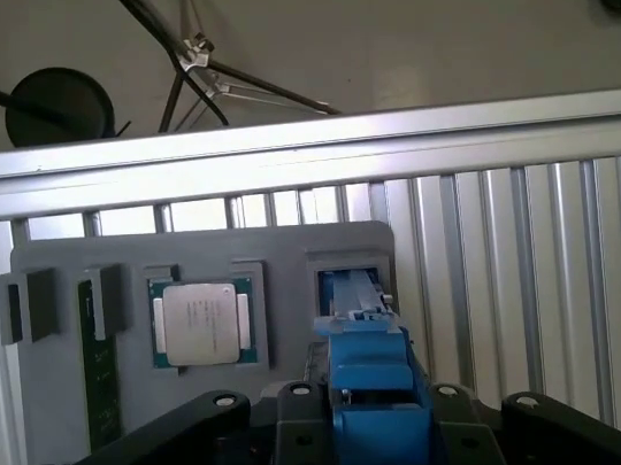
| the grey tray at [289, 247] camera range | 256 mm |
| depth of point [208, 359] | 243 mm |
| point [29, 7] minus point [92, 424] depth | 844 mm |
| Euclidean the grey tray at [289, 247]–point [92, 424] | 132 mm |
| point [489, 280] depth | 264 mm |
| nearer of point [385, 341] and point [403, 309] | Point [385, 341] |
| depth at point [116, 40] | 1071 mm |
| point [385, 341] → point [29, 7] length | 1302 mm |
